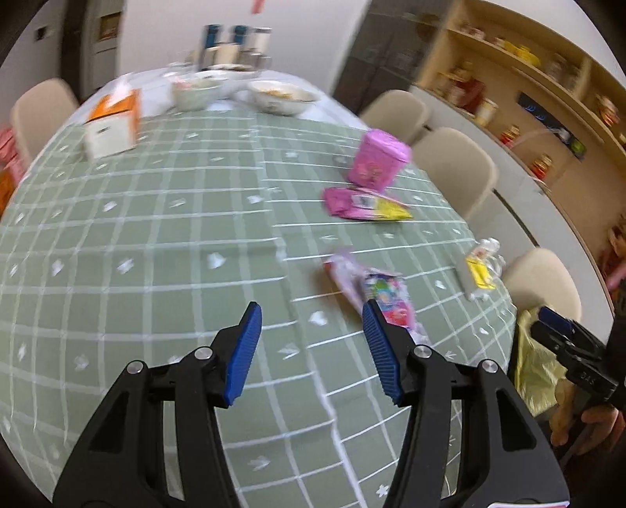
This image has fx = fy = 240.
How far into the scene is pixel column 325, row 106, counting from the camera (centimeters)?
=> approx. 67.6 cm
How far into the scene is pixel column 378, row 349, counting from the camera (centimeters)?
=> approx. 8.6 cm
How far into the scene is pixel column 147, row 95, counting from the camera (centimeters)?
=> approx. 44.6 cm
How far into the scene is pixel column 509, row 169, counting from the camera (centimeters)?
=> approx. 74.7 cm
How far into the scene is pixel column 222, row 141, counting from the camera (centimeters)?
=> approx. 36.5 cm
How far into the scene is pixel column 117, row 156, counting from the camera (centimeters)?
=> approx. 27.2 cm
